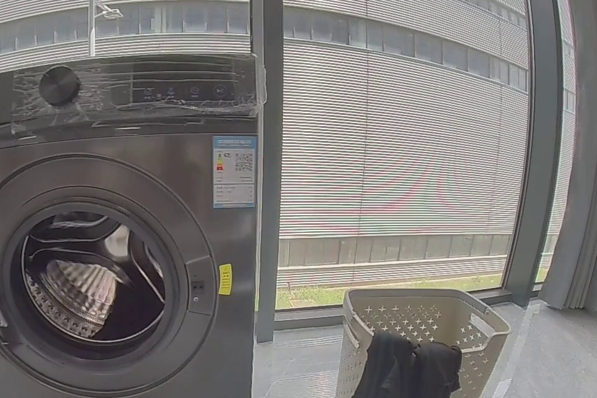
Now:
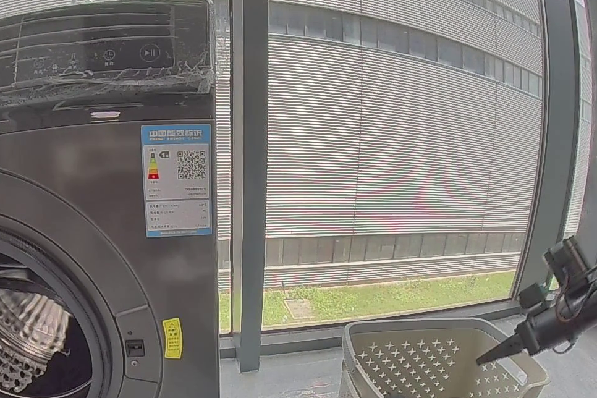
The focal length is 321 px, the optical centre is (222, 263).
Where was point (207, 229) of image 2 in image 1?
[252, 203]
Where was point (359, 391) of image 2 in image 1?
[356, 335]
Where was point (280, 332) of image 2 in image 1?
[291, 311]
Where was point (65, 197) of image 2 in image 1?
[160, 180]
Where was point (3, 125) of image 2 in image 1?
[120, 130]
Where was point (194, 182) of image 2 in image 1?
[245, 173]
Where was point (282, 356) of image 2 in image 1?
[293, 331]
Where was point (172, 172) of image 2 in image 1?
[231, 166]
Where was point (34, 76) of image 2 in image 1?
[144, 100]
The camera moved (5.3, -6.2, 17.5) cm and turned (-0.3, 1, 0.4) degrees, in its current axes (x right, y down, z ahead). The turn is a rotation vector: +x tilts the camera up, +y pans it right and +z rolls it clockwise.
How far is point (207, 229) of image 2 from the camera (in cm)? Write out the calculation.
Same point in image 1: (252, 203)
Lens distortion: small
Corrected for the turn = (252, 203) rotated by (0.3, -1, -0.4) degrees = (246, 201)
Parallax in x = 246 - 207 = 39 px
Pixels from centre = 246 - 222 = 24 px
Depth = (focal length * move right - pixels from centre * move ahead) / parallax = (321 * 5.3 - 24 * 17.5) / 39 = (1701.3 - 420) / 39 = 1281.3 / 39 = 32.9 cm
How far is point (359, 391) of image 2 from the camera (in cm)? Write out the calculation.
Same point in image 1: (356, 335)
Lens distortion: too large to triangulate
Depth ~ 50.4 cm
